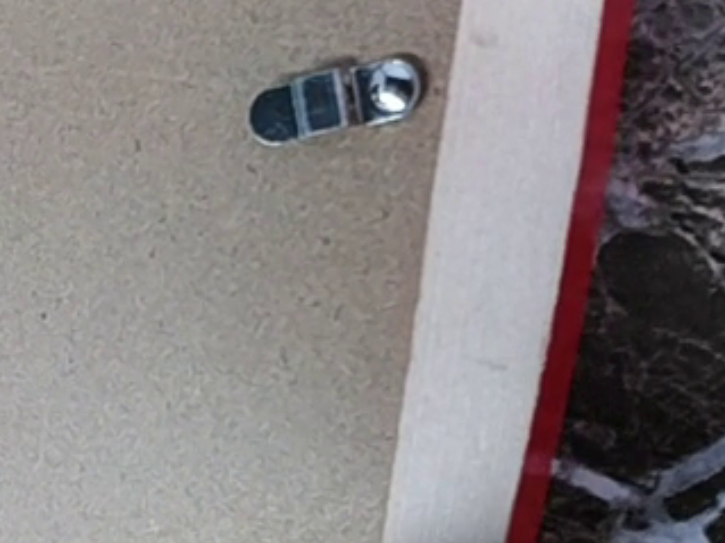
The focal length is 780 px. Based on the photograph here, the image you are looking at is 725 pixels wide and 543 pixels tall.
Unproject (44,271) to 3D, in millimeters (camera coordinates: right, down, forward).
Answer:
(-58, 0, 134)

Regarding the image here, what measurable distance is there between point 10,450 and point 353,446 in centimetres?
7.8

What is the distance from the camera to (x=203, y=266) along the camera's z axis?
0.12 m

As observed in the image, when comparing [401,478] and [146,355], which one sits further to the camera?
[146,355]

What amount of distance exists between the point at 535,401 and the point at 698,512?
0.108 feet

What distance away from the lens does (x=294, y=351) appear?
114mm

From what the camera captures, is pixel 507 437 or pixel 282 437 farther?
pixel 282 437

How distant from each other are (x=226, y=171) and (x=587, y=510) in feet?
0.23

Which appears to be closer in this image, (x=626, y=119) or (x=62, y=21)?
(x=626, y=119)

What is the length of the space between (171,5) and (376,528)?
87 mm

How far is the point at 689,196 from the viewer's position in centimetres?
9.1

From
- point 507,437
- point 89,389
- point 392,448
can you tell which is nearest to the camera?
point 507,437

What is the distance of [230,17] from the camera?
0.11 m

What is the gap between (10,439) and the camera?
144 mm

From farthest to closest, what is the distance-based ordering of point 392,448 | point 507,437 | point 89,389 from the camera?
point 89,389
point 392,448
point 507,437

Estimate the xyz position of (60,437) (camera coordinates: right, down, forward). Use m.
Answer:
(-0.057, 0.031, 0.137)

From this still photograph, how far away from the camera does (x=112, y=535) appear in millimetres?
135

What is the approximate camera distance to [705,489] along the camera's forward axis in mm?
94

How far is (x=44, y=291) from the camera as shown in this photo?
0.442 feet

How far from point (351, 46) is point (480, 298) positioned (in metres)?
0.04

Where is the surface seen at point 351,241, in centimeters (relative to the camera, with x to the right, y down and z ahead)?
(-0.2, -0.4, 10.8)

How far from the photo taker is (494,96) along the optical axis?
8.4 cm

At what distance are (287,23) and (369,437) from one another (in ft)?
0.20
